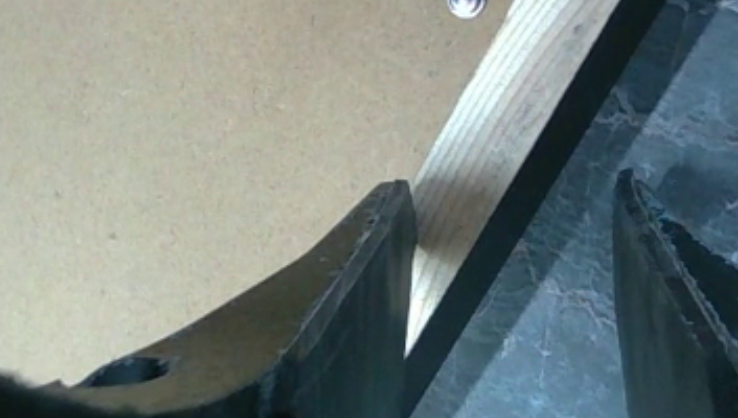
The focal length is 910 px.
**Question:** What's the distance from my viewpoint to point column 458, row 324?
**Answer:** 6.8 in

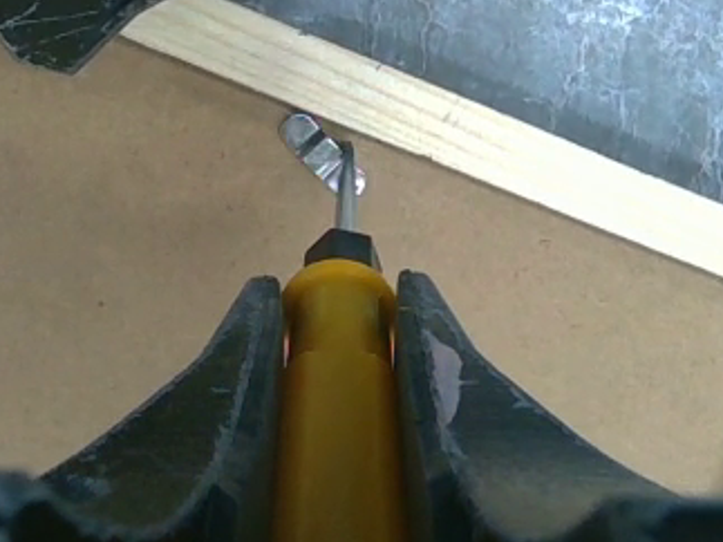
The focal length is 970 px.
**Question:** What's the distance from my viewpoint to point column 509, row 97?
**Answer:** 8.7 in

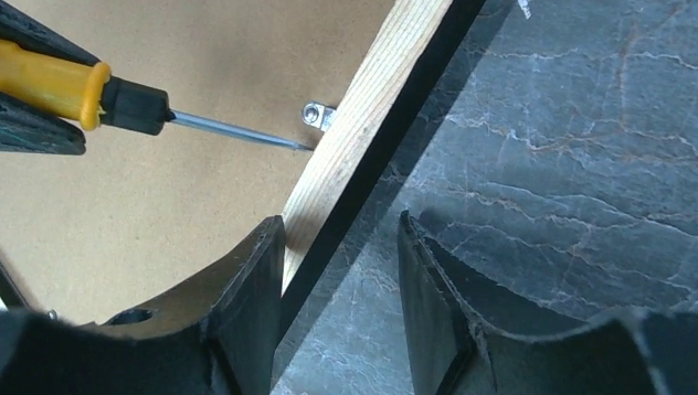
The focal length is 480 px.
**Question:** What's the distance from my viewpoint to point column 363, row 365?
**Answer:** 6.6 in

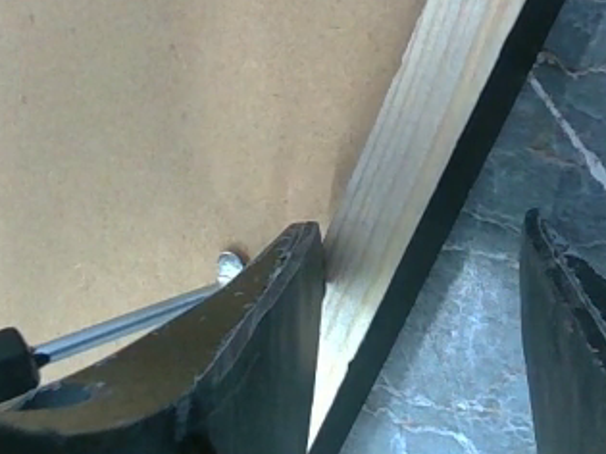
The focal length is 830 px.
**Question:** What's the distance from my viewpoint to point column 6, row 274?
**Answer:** 9.1 in

